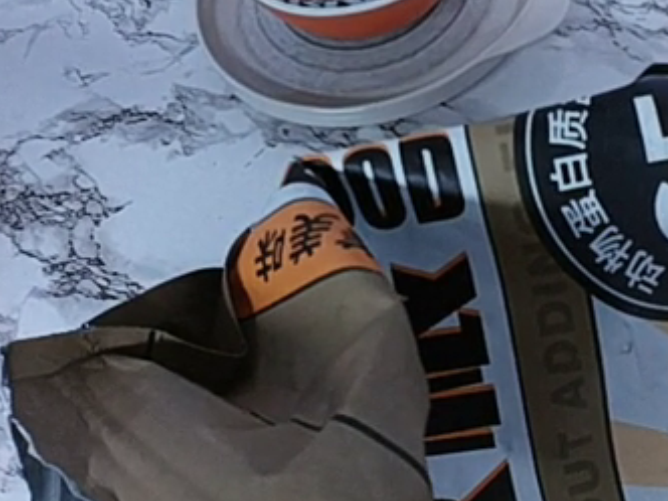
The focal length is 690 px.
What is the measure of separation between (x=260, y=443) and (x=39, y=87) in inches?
15.08

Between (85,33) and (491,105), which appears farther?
(85,33)

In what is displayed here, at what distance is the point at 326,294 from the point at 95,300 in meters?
0.255

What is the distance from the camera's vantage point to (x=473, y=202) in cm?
13.5

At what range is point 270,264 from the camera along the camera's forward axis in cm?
12.1

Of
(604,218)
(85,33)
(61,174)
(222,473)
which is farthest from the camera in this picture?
(85,33)

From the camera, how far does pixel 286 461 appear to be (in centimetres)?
7.9

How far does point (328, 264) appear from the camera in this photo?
0.375ft

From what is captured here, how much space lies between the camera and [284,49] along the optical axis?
347mm

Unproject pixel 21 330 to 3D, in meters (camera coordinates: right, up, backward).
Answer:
(-0.166, -0.045, -0.343)

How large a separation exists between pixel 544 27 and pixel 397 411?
0.256 m

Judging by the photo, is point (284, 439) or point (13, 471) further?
point (13, 471)

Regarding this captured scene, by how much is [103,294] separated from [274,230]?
238 mm

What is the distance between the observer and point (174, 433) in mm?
79

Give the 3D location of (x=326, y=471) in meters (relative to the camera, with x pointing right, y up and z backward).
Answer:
(-0.001, -0.025, -0.077)

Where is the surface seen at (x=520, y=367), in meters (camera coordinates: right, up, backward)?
(0.037, -0.024, -0.135)

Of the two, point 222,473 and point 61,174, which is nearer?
point 222,473

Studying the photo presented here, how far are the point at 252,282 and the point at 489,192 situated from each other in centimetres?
5.0

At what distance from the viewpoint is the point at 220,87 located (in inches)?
14.26

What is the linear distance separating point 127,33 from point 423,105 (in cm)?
19.9

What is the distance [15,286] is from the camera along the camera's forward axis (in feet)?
1.158

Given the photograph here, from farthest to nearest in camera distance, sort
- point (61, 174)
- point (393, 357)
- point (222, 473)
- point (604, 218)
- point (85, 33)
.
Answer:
point (85, 33) → point (61, 174) → point (604, 218) → point (393, 357) → point (222, 473)

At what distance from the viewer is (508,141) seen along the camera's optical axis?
133 mm
